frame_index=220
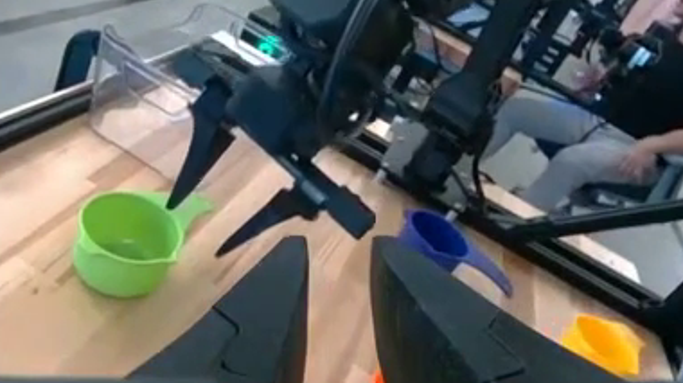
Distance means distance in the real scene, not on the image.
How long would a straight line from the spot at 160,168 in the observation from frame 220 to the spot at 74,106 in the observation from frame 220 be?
11.5 cm
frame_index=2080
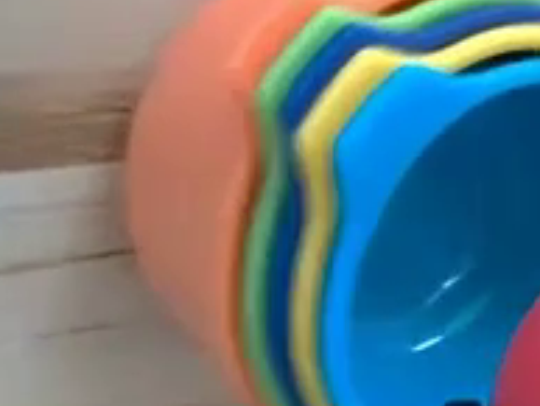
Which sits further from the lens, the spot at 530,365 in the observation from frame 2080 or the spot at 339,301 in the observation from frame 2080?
the spot at 339,301 in the observation from frame 2080
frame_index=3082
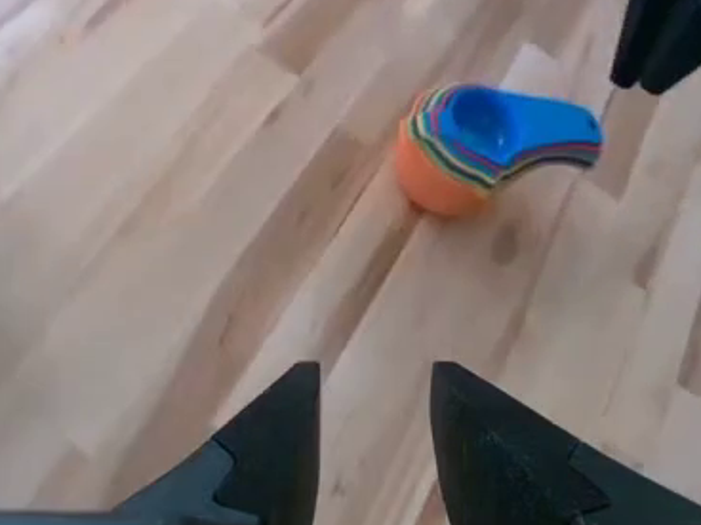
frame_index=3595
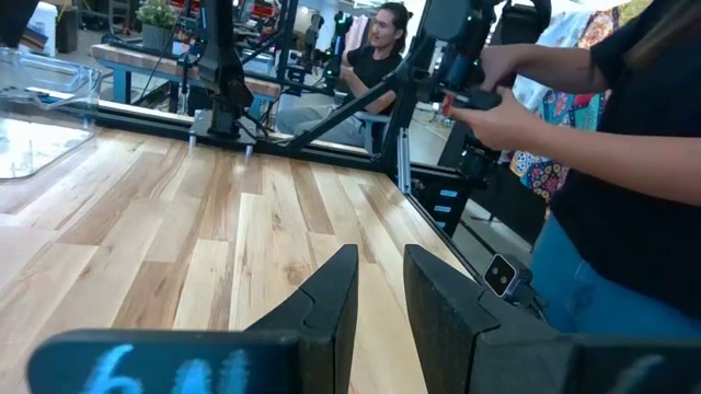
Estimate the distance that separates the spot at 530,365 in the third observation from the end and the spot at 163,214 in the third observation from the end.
7.4 cm
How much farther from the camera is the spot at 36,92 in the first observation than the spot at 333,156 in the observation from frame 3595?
130.2 cm
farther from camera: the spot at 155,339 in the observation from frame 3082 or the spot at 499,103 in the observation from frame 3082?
the spot at 499,103 in the observation from frame 3082
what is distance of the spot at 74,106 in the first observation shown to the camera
58.4 cm
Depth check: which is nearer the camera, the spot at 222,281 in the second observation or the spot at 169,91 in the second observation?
the spot at 222,281 in the second observation
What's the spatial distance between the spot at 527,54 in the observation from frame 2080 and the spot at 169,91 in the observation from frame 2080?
5.7 cm
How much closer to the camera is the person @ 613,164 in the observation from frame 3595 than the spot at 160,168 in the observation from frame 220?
20.1 cm
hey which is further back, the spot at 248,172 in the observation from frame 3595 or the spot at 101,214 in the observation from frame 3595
the spot at 248,172 in the observation from frame 3595
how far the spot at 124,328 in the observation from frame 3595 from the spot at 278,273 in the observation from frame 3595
15.2 cm
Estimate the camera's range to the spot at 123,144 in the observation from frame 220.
58.2 cm
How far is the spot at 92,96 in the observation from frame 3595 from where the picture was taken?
58.0 cm
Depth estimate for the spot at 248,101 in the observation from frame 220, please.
33.9 cm
